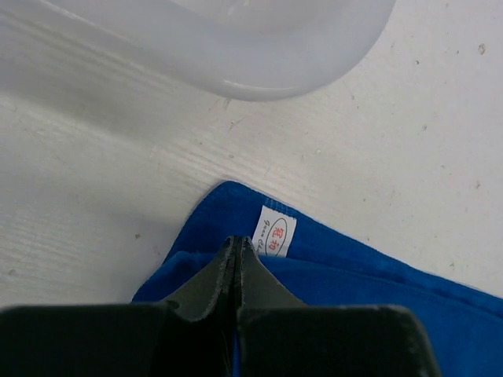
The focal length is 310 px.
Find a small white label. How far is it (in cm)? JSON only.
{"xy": [275, 229], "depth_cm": 18.3}
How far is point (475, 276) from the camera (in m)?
0.252
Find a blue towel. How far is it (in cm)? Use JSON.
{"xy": [328, 269], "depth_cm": 19.7}
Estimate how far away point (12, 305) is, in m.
0.139
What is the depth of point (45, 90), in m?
0.137
